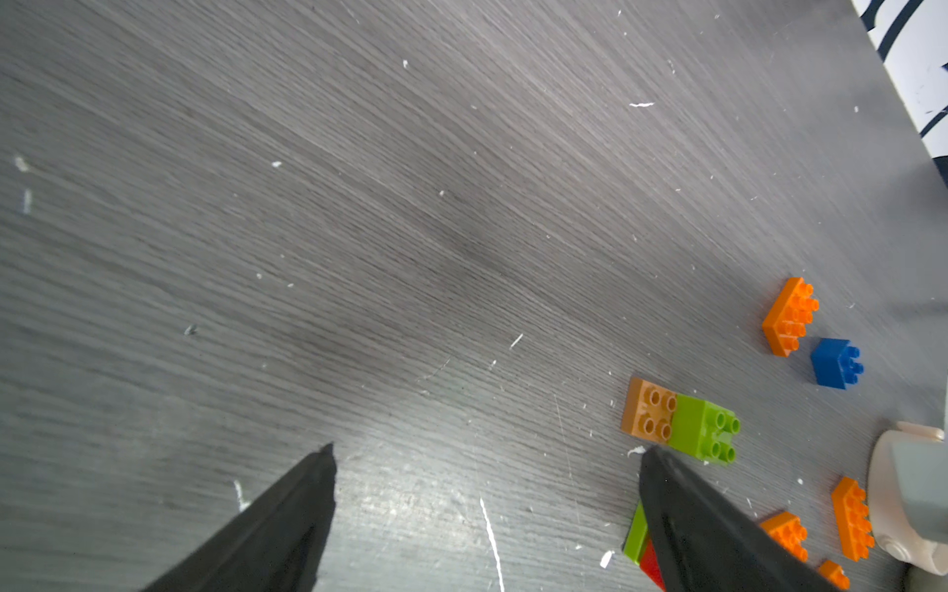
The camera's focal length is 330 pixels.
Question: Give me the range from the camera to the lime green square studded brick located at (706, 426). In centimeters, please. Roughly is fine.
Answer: 20 centimeters.

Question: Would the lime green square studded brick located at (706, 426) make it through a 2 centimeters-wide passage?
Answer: No.

